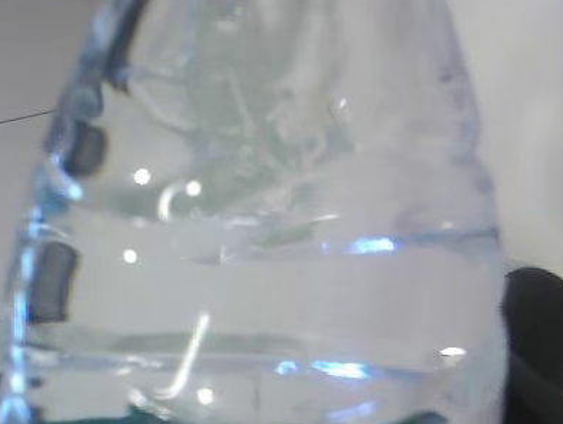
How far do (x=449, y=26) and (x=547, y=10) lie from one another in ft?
0.24

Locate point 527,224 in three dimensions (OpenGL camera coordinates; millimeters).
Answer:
(150, -7, -440)

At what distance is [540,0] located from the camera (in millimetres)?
387

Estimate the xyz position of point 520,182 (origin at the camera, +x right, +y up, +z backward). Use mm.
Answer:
(144, 18, -435)

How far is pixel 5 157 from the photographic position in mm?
1115

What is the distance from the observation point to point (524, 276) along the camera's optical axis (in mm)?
437

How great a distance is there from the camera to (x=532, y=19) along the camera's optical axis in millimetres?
396

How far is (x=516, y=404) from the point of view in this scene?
0.10m

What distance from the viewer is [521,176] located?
17.04 inches

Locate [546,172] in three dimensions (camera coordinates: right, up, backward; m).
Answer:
(0.152, 0.023, -0.417)

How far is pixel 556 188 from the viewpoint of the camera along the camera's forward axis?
414mm

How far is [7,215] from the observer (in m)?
1.13

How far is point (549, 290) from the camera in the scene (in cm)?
42.3
